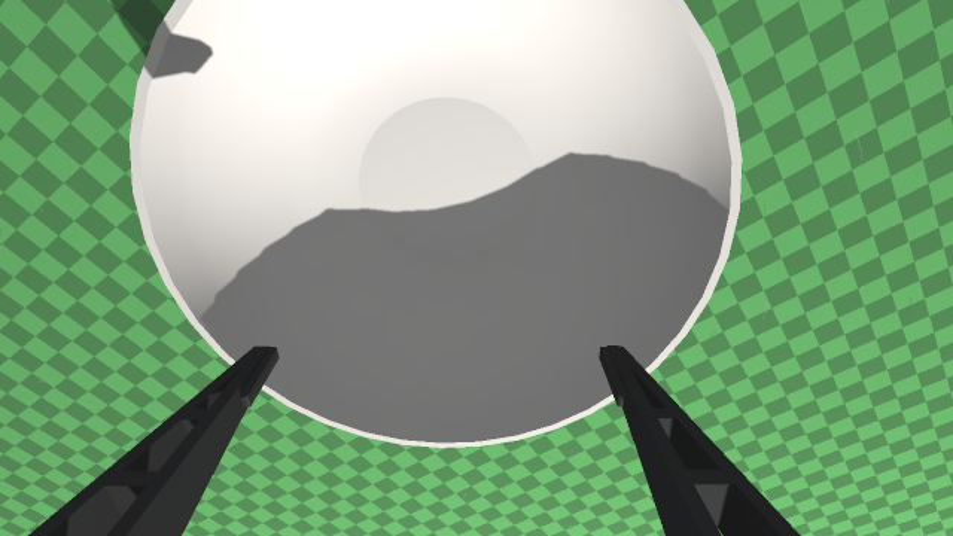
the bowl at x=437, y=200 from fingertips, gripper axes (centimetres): left: 0.6, up: 1.7, forward: 8.4
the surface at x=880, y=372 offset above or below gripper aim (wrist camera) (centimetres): down: 8.5
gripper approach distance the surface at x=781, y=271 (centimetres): 8.8
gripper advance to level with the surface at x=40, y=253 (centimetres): 9.0
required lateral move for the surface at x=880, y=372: right
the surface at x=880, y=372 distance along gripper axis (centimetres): 8.9
